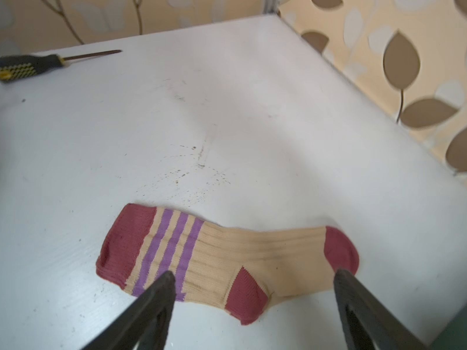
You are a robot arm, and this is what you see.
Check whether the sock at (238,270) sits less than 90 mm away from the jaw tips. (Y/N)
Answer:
N
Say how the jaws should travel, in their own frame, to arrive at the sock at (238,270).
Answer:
left by 19 mm, then down by 126 mm, then forward by 104 mm
